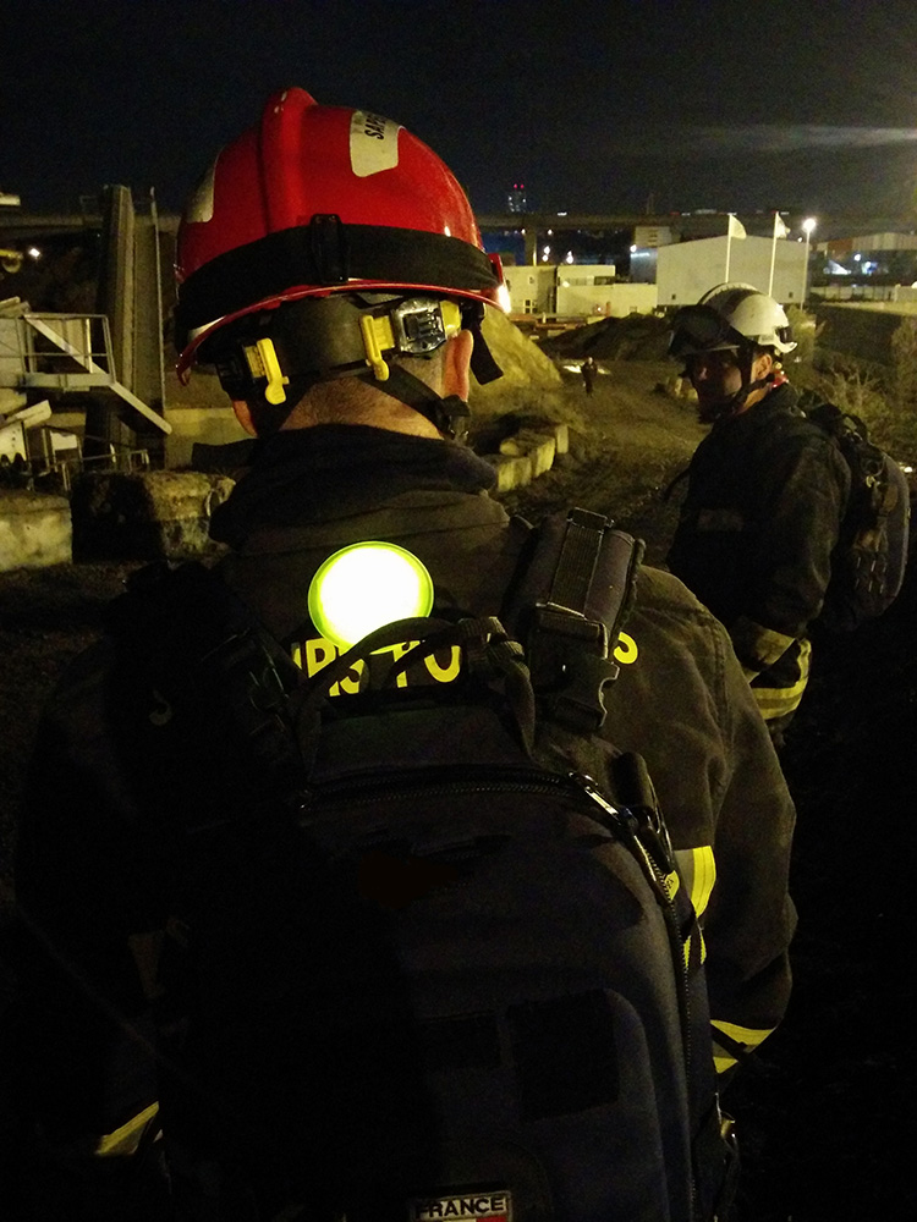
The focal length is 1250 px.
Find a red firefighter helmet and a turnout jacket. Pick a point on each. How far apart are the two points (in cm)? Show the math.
Red firefighter helmet: at (322, 221), depth ≈ 109.1 cm
Turnout jacket: at (470, 578), depth ≈ 96.7 cm
Gap across the image ≈ 34.0 cm
Depth gap = 109.1 - 96.7 = 12.4 cm
Straight-line distance = sqrt(gap across the image^2 + depth gap^2) = sqrt(34.0^2 + 12.4^2) = 36.2 cm
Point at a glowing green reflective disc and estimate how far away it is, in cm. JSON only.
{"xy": [367, 590], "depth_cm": 92.2}
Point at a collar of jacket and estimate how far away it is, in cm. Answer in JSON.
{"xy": [340, 475], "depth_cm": 97.0}
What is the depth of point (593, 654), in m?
0.867
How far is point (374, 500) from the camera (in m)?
0.957
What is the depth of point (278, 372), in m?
1.039
